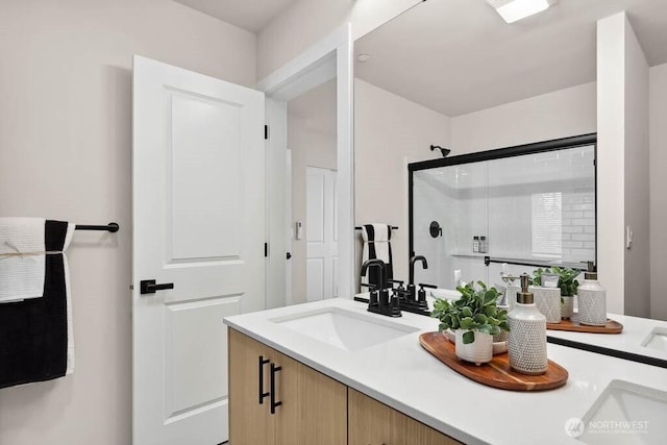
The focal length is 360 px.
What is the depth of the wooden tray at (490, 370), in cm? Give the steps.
Endpoints: (419, 343), (567, 381)
Physical size ≈ 32.8 cm
Size in the image = √((567 - 419)² + (381 - 343)²) = 153 px
Distance = focal length × physical size / size in the image = 360 × 32.8 / 153 = 77.2 cm
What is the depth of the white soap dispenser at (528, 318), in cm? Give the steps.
Endpoints: (524, 274), (530, 375)
Physical size ≈ 22.0 cm
Size in the image = √((530 - 524)² + (375 - 274)²) = 101 px
Distance = focal length × physical size / size in the image = 360 × 22.0 / 101 = 78.4 cm
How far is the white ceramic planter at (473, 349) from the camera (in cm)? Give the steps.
Endpoints: (454, 347), (493, 347)
Physical size ≈ 8.8 cm
Size in the image = 493 - 454 = 39 px
Distance = focal length × physical size / size in the image = 360 × 8.8 / 39 = 81.2 cm
